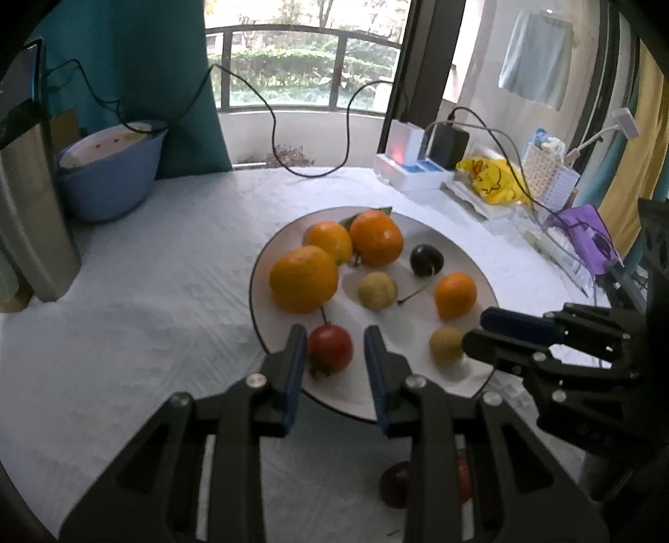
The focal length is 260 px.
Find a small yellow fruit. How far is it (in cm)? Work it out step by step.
Location: (376, 290)
Edges: (358, 300), (395, 281)
Size in pixels = √((395 − 358)² + (300 − 281)²) = 42 px
Actual size ≈ 2.8 cm
Distance from the camera = focal length × actual size / size in pixels = 260 × 2.8 / 42 = 17.3 cm
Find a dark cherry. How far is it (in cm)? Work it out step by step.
Location: (426, 260)
Edges: (422, 244), (430, 276)
Size in pixels = √((430 − 422)² + (276 − 244)²) = 33 px
Actual size ≈ 2.7 cm
Distance from the camera = focal length × actual size / size in pixels = 260 × 2.7 / 33 = 21.3 cm
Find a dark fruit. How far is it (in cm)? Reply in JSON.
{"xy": [395, 485], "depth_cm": 8.8}
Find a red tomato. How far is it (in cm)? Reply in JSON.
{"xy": [330, 350], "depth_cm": 11.1}
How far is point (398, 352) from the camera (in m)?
0.157
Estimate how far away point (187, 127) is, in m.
0.223
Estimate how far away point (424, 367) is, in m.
0.151
